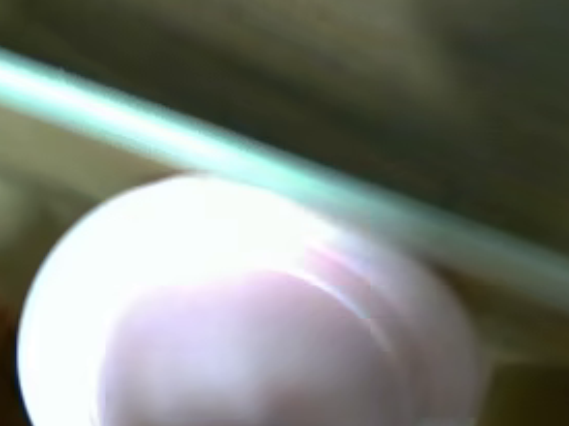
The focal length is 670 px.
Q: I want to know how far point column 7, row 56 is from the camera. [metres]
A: 0.184 m
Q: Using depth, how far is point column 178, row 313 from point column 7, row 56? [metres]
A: 0.122 m
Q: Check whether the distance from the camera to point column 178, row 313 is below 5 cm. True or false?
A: false
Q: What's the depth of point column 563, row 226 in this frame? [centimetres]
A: 19.1 cm
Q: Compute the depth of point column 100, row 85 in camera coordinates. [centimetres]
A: 18.5 cm
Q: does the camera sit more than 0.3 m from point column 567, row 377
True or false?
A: false
